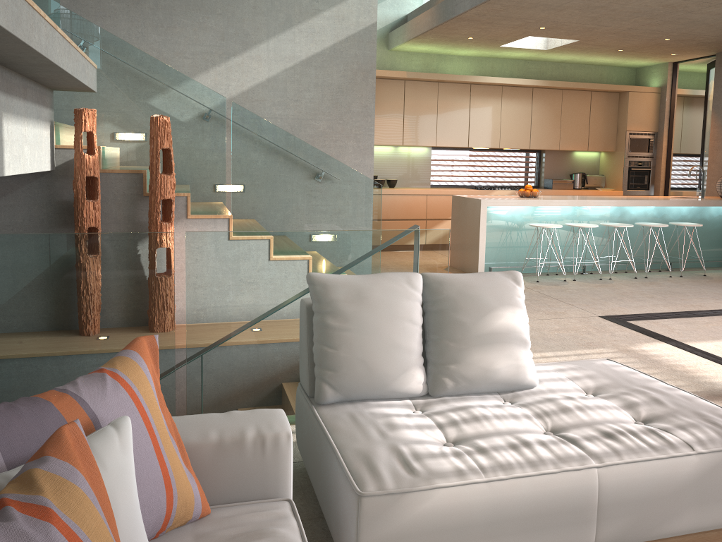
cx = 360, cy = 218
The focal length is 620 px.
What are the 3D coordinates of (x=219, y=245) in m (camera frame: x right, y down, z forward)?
(-0.67, 0.13, 2.94)

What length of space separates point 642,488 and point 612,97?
9057 millimetres

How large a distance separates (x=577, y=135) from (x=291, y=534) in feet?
30.7

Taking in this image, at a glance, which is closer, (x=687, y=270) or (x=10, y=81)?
(x=10, y=81)

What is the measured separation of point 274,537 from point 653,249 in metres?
6.98

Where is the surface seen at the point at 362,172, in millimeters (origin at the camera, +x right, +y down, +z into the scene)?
(19, -493, 6670)

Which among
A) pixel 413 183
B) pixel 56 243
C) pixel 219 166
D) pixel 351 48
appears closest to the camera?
pixel 56 243

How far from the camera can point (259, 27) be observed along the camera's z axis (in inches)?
245

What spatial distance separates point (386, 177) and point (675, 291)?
4.37 meters

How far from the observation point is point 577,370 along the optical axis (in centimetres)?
286

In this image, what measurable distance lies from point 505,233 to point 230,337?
5.00 meters

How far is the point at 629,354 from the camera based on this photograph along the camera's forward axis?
4.40 m

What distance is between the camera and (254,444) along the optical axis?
1.71 metres

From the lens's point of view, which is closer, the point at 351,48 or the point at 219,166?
the point at 219,166

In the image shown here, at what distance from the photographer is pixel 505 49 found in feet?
29.7

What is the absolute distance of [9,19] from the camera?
2.31 m

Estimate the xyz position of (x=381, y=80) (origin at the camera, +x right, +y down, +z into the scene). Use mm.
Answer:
(289, -1980, 8959)

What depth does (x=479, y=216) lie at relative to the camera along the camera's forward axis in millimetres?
7127

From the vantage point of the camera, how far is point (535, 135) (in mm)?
9715

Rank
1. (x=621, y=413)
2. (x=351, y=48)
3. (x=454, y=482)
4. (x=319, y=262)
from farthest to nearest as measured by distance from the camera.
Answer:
(x=351, y=48), (x=319, y=262), (x=621, y=413), (x=454, y=482)

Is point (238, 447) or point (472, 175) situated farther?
point (472, 175)

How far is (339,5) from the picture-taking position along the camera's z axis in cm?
642

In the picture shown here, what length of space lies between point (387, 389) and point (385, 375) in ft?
0.20
